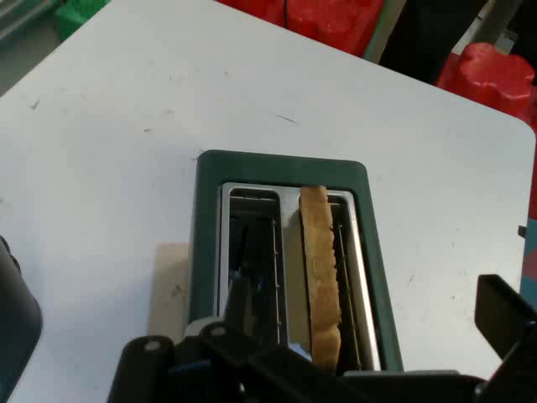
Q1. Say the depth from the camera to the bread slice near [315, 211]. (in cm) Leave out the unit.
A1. 28.6

